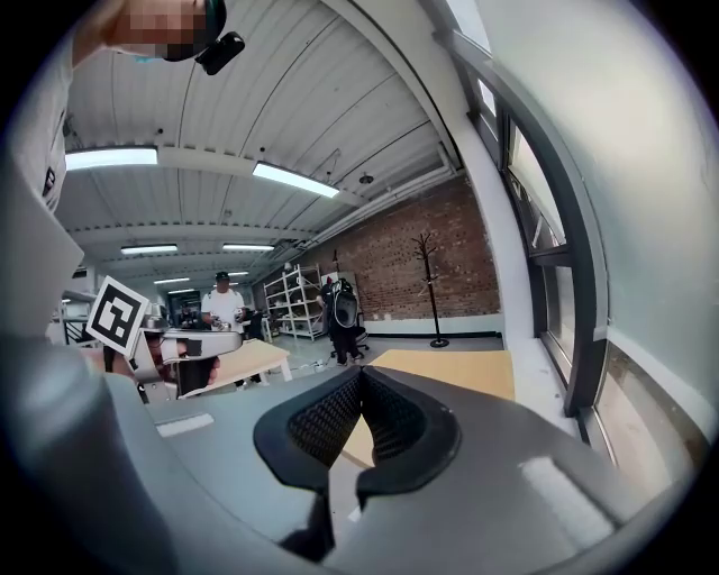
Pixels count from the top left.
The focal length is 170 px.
The distance between the camera and the spot at pixel (415, 347) comes out to 8.7 ft.
From the camera, the spot at pixel (256, 299) is more distant than the spot at pixel (246, 183) by 11.7 ft.
Measured from the camera, the spot at pixel (420, 171) sits behind the spot at pixel (406, 363) by 6.1 ft.
The spot at pixel (256, 299) and the spot at pixel (246, 183) sit about 15.1 ft from each other.
Depth comparison of the spot at pixel (363, 294) and the spot at pixel (488, 347): the farther is the spot at pixel (363, 294).
